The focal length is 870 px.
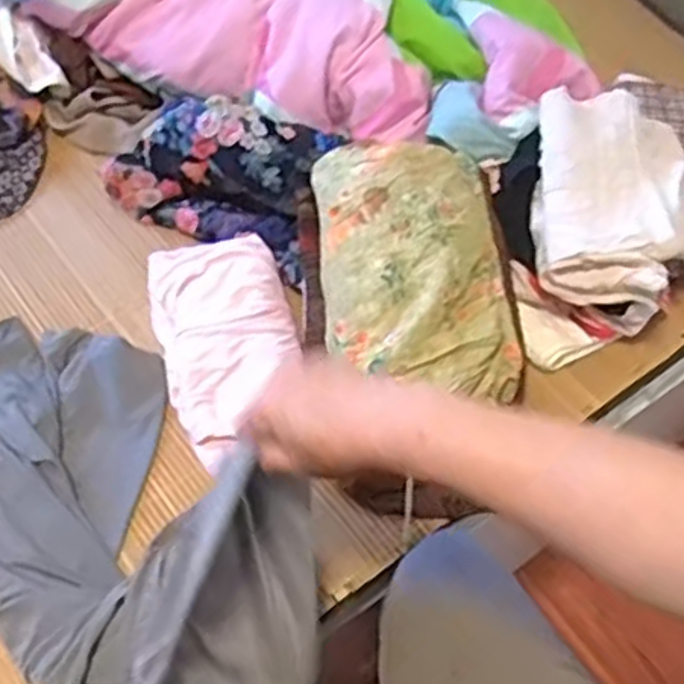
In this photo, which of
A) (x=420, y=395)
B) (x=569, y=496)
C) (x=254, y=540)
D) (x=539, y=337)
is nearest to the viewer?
(x=569, y=496)

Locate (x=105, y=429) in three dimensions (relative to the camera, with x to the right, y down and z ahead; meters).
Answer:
(-0.217, 0.081, 0.782)

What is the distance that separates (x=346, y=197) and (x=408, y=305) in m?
0.125

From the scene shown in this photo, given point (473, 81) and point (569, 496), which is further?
point (473, 81)

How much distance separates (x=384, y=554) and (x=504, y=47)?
1.740 feet

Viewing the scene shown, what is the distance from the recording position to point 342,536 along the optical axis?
750 millimetres

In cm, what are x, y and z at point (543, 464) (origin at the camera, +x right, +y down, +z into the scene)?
(9.9, 6.1, 43.9)

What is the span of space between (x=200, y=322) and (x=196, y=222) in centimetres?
15.9

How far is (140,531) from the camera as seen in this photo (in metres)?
0.737

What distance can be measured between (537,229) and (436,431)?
0.444 m

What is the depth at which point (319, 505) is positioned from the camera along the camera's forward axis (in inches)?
29.58

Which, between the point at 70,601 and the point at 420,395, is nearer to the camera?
the point at 420,395

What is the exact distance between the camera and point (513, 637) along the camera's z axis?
633mm

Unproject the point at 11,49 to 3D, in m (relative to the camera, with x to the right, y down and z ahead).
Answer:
(-0.394, -0.349, 1.004)

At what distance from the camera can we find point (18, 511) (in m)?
0.709

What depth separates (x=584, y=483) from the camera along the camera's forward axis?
0.425 m

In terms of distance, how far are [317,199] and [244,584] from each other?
401 millimetres

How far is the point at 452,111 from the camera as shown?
90.5cm

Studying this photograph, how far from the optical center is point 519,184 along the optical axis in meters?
0.875

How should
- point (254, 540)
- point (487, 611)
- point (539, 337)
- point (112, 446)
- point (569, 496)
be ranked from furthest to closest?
point (539, 337) > point (112, 446) > point (487, 611) > point (254, 540) > point (569, 496)

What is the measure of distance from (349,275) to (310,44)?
274 mm

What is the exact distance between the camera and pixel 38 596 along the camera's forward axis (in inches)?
26.54

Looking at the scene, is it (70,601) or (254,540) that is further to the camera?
(70,601)
